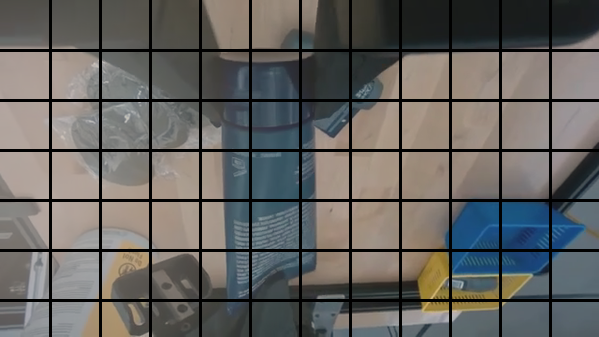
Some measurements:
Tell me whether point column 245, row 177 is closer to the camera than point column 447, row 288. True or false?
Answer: true
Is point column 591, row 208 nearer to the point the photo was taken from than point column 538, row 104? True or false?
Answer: false
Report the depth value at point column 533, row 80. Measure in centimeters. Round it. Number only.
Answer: 32
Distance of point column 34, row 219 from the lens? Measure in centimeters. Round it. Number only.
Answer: 38
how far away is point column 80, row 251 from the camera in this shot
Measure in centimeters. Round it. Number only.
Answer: 37
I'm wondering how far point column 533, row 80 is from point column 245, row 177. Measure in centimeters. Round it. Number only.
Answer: 36
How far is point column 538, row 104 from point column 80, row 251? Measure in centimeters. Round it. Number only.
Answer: 57
